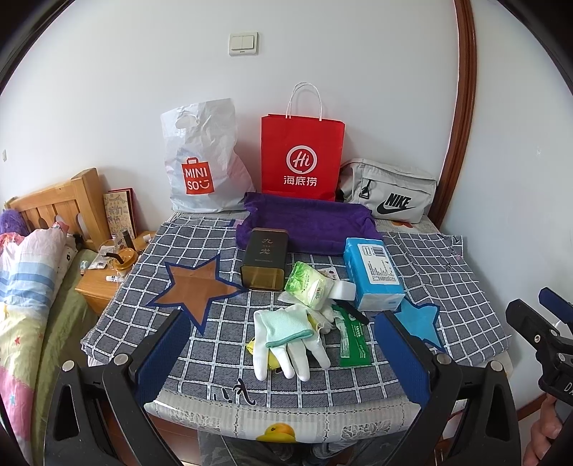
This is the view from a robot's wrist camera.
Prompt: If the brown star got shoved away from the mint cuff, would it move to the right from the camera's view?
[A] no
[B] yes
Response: A

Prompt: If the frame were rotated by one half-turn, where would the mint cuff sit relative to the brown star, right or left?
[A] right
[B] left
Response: B

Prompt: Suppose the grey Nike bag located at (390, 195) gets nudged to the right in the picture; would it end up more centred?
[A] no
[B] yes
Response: A

